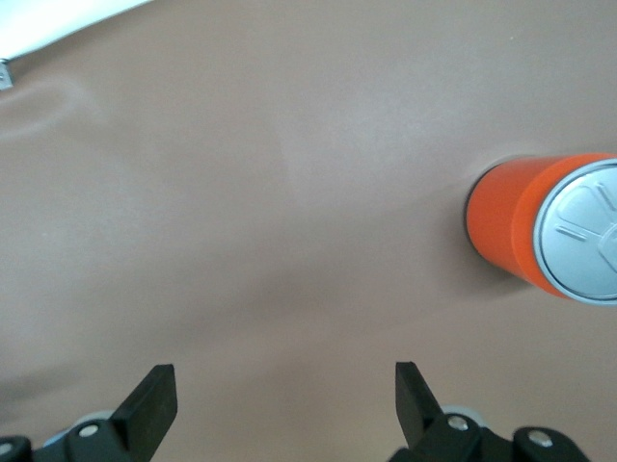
> Say the depth of pixel (40, 76). Report lengths in cm.
Approx. 62.7 centimetres
> Can you tell how far pixel (412, 281) is from the camera (cm)?
Approx. 64.0 centimetres
> Find the distance between pixel (255, 32) and pixel (40, 76). Report lengths in cm.
Approx. 37.6 centimetres
